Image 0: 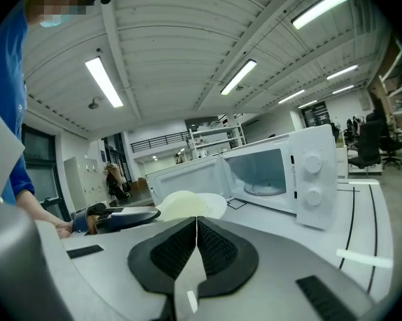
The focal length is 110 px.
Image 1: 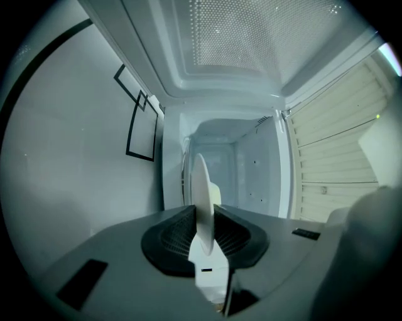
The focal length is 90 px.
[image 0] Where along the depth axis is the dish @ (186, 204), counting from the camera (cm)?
16.9cm
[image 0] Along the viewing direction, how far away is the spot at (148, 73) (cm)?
156.5cm
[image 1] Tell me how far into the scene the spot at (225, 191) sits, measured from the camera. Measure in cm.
38.0cm
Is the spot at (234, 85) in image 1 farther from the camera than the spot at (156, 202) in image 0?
No
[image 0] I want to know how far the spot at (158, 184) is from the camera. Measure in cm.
38.2cm
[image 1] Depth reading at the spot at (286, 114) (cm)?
14.0cm
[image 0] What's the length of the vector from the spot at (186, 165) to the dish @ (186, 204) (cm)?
27.3cm
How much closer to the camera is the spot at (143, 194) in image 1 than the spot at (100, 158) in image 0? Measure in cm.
292.9cm
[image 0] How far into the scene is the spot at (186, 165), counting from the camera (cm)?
43.5cm
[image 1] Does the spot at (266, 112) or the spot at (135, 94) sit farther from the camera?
The spot at (266, 112)
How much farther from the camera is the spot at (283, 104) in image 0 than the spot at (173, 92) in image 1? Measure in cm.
363.9cm
